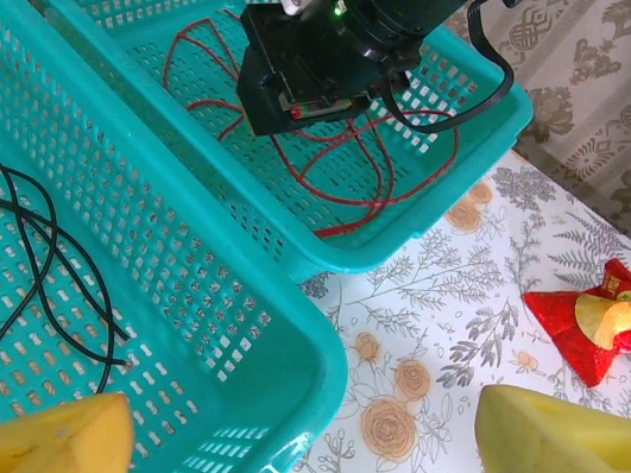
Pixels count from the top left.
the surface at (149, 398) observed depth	267 mm
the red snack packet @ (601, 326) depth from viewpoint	369 mm
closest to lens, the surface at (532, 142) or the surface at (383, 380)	The surface at (383, 380)
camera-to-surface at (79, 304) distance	282 mm
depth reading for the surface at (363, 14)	224 mm
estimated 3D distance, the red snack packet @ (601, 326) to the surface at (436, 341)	134 mm
